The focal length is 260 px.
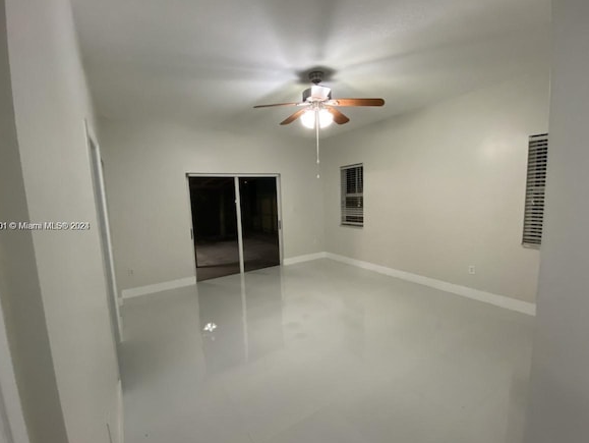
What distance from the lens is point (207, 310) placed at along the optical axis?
3.36 meters

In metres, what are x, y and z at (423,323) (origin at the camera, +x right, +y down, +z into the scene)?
(1.43, 1.14, 2.87)

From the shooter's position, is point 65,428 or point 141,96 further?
point 141,96

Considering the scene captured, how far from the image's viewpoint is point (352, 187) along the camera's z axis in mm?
5320

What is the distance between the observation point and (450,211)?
3.66 metres

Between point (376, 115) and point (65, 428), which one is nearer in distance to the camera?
point (65, 428)

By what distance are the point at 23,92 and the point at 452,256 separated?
429cm

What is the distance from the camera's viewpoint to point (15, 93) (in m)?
0.50

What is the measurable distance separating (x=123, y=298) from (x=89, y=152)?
282 cm

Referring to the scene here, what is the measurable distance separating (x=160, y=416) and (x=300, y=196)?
4392 millimetres

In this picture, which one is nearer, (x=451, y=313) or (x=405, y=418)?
(x=405, y=418)

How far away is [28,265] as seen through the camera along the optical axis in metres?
0.47

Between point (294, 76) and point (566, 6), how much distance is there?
88.1 inches

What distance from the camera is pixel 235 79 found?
2.64 meters

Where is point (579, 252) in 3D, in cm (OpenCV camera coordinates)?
(77, 8, 71)

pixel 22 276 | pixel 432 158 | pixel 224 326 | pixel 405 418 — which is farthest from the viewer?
pixel 432 158

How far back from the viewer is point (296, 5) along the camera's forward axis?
1692 millimetres

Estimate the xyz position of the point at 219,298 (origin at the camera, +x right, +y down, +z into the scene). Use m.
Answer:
(-1.11, 1.14, 3.72)

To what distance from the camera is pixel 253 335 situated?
2.69 metres

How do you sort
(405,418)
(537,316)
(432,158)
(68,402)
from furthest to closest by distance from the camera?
(432,158) → (405,418) → (537,316) → (68,402)

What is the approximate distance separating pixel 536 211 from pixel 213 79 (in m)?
3.76

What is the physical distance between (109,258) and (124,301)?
1.70 meters

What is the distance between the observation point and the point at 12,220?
44 centimetres
